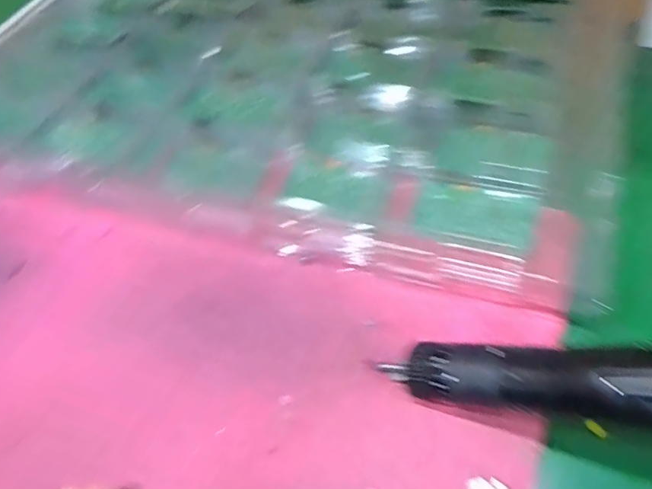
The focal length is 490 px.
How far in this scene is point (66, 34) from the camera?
572mm

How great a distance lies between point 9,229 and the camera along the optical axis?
18.86 inches

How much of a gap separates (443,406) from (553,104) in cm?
26.7

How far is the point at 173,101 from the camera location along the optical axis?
19.38 inches

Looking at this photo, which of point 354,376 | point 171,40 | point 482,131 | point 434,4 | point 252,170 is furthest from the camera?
point 171,40

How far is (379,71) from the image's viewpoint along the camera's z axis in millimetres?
457

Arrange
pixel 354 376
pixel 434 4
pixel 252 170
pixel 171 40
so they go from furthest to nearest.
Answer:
pixel 171 40, pixel 434 4, pixel 252 170, pixel 354 376

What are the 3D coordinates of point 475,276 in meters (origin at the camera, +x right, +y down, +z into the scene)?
(0.101, 0.021, 0.317)

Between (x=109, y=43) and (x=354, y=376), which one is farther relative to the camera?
(x=109, y=43)

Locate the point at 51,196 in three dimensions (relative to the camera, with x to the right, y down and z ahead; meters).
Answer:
(-0.239, -0.047, 0.479)

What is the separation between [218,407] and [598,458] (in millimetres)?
238

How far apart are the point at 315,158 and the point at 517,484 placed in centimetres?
28.0

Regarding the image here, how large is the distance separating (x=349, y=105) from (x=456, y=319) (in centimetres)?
22.6

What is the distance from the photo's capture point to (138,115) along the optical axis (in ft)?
1.62

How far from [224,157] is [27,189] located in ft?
0.61

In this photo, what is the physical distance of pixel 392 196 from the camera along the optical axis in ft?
1.25

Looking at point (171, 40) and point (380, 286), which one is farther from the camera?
point (171, 40)

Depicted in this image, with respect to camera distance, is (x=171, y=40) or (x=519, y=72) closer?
(x=519, y=72)

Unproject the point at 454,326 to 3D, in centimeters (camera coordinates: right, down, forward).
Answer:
(8.8, 5.5, 32.6)

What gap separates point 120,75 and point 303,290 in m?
0.33

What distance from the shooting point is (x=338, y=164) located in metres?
0.41

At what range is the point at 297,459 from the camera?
12.48 inches

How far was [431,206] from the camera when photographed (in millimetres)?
367
